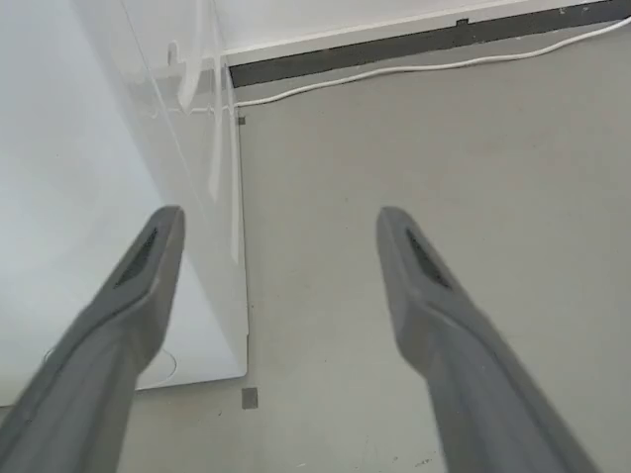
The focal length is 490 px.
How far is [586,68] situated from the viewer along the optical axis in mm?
756

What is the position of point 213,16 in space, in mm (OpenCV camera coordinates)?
(-148, -319, 666)

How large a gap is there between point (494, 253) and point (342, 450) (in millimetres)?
276

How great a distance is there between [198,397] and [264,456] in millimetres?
89

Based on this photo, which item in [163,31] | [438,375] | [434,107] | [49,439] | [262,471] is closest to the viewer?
[49,439]

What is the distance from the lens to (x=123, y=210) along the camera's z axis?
0.274 metres

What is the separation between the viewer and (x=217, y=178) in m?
0.455

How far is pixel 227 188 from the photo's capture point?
1.692ft

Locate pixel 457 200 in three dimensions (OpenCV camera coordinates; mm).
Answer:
(176, -47, 628)

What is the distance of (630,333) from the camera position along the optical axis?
508mm

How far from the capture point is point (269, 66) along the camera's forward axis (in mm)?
800

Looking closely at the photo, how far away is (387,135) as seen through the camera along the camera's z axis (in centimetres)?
71.1

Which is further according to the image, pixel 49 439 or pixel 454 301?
pixel 454 301

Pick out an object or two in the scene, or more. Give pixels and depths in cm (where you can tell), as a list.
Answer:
- washing machine (13,140): 22.5 cm
- white cord (447,67)

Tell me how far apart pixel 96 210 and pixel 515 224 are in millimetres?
488

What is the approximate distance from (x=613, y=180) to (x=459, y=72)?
282 mm

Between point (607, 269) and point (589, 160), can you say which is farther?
point (589, 160)

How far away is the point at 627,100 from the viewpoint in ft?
2.313
